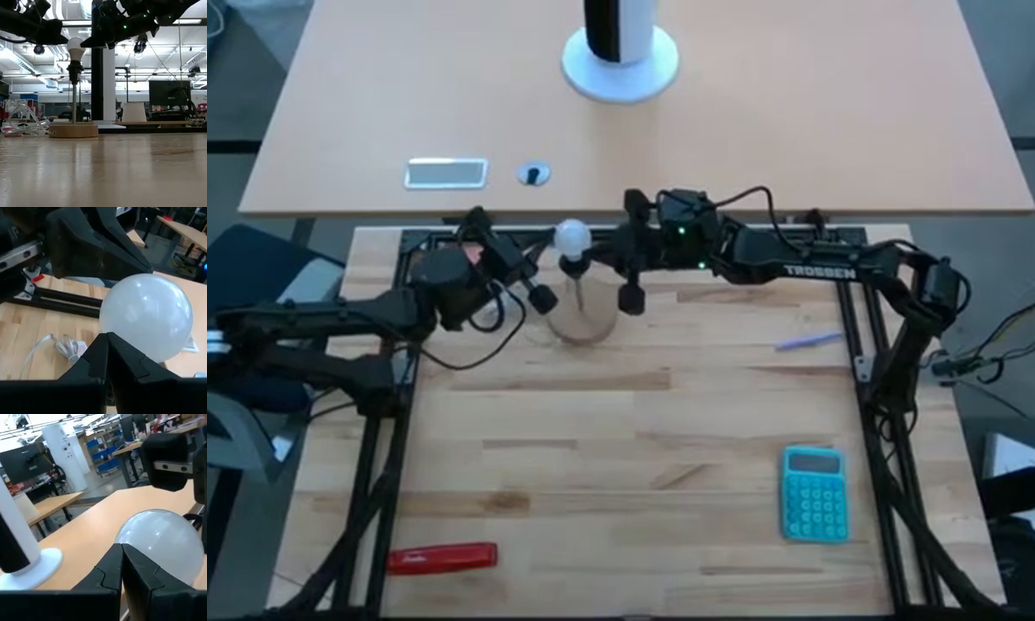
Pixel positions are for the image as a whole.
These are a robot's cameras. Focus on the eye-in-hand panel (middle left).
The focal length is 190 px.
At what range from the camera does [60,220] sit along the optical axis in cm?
12.9

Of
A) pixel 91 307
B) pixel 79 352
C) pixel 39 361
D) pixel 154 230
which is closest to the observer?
pixel 39 361

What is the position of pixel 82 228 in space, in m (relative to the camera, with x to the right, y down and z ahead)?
(-0.016, -0.060, 0.136)

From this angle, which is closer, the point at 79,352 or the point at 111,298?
the point at 111,298

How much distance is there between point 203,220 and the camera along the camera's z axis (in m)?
3.50

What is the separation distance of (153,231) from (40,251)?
4343mm

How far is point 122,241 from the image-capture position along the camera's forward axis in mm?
142

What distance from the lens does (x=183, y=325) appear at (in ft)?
0.42

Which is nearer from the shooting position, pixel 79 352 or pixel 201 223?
pixel 79 352

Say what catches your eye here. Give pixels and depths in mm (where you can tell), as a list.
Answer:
- clear plastic bag (64, 346)
- bulb (147, 316): 124 mm

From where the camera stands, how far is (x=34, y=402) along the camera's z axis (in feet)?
0.11

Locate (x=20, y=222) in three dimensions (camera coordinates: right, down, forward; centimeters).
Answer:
(-7.4, -7.8, 16.1)

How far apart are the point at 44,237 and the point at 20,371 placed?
0.29 meters

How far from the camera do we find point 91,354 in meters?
0.08

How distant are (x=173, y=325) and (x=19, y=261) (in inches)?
4.75

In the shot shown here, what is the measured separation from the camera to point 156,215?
12.300 feet

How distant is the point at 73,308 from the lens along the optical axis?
1.729ft

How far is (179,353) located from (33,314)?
421mm
